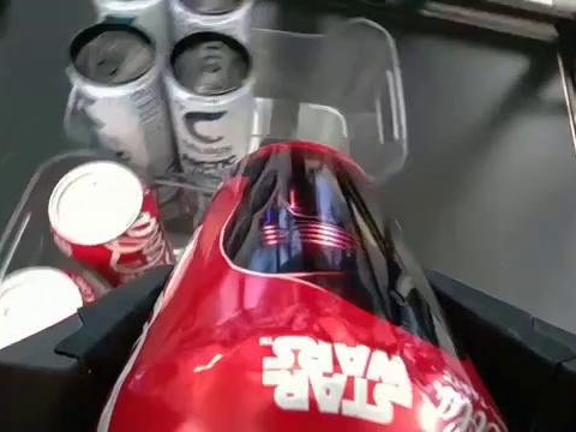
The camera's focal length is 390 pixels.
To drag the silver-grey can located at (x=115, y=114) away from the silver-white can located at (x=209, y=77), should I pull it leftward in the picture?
yes
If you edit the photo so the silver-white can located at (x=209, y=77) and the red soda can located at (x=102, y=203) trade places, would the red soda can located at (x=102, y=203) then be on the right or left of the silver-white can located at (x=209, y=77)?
right
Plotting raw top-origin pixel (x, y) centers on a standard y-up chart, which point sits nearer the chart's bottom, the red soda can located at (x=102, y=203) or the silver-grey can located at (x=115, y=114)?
the silver-grey can
